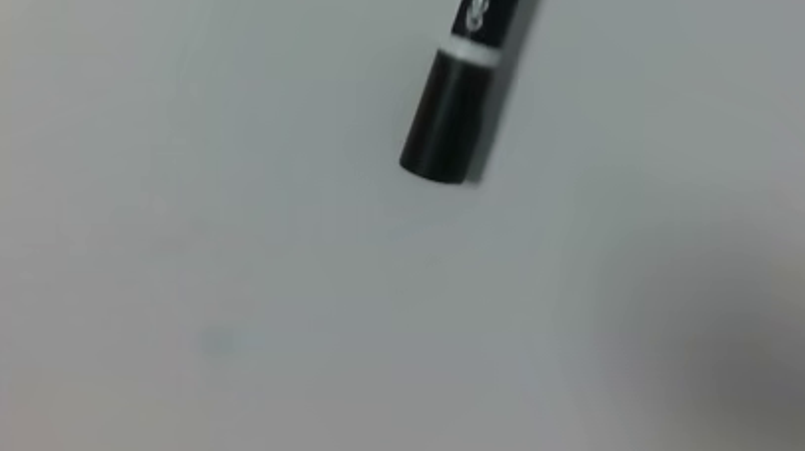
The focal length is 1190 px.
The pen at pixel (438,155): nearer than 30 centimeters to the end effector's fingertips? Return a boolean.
true

